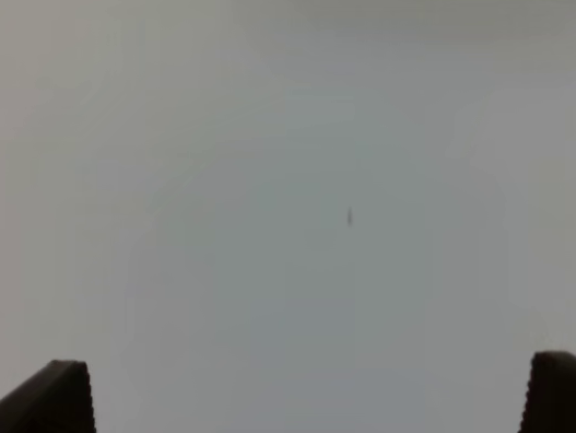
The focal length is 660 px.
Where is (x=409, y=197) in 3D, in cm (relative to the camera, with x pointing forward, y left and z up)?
(41.5, -7.6, 1.2)

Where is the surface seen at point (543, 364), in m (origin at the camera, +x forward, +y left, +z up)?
(0.115, -0.044, -0.026)

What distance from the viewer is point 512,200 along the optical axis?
0.420m

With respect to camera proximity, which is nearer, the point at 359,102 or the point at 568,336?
the point at 568,336

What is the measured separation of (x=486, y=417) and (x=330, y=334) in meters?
0.096

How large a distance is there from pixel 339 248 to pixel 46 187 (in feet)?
0.587

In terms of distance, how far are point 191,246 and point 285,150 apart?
0.087 m

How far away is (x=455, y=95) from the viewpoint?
1.467 ft

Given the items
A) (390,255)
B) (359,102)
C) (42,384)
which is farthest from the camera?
(359,102)

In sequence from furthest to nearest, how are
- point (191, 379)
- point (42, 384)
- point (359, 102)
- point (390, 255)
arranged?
point (359, 102), point (390, 255), point (191, 379), point (42, 384)

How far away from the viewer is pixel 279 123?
42.9 cm

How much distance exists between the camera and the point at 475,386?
372mm

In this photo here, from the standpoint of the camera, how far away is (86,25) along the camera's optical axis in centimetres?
44.5

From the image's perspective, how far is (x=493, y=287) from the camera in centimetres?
39.6

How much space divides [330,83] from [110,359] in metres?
0.223

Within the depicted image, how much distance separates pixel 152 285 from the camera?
380mm

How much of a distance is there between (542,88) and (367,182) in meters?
0.145

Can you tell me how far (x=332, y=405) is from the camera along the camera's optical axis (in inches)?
14.25

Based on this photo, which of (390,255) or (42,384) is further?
(390,255)

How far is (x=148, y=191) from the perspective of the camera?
40.3 centimetres

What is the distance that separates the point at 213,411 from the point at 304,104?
0.201 metres

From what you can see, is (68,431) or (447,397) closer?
(68,431)

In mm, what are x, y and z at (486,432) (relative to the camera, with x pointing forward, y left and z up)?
(363, -108, -117)
